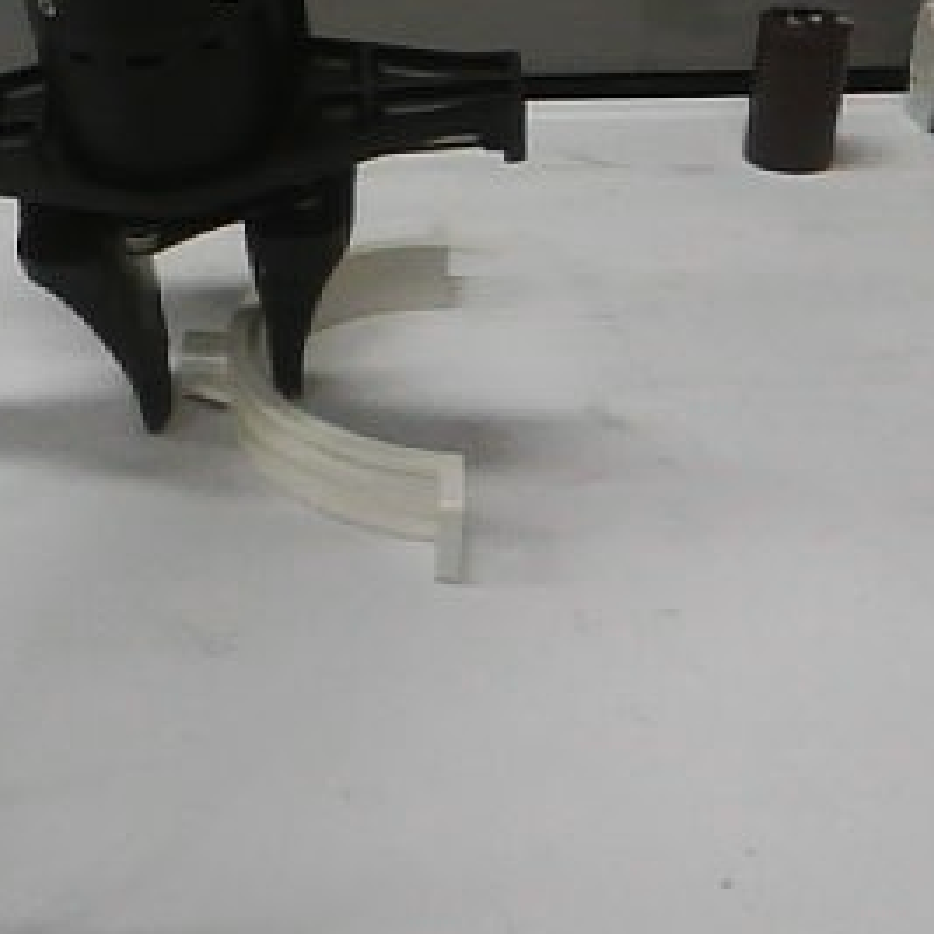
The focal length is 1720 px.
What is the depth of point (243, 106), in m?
0.378
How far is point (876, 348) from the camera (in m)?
0.488
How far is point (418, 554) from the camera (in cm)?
39.8
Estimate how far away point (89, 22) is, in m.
0.359
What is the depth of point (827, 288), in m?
0.520
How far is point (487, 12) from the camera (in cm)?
65.5
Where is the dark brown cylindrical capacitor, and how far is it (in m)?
(802, 54), 0.574 m
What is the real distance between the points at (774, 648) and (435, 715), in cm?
7.7
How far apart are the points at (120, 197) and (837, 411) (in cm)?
20.6
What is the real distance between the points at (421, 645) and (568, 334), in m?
0.150
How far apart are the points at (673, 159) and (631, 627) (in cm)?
26.8
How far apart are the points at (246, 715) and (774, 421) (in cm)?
17.8
